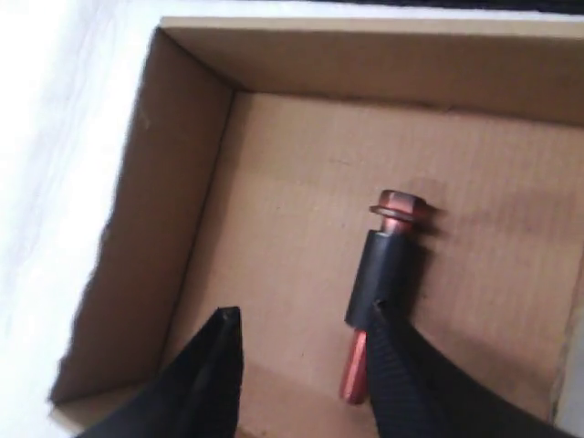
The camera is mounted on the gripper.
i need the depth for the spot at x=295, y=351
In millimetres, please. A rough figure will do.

177mm

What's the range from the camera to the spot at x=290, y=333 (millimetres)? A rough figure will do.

179mm

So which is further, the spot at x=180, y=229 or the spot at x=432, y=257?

The spot at x=180, y=229

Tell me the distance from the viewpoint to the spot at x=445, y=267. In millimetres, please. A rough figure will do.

157mm

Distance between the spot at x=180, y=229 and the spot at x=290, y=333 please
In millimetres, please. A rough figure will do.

66mm

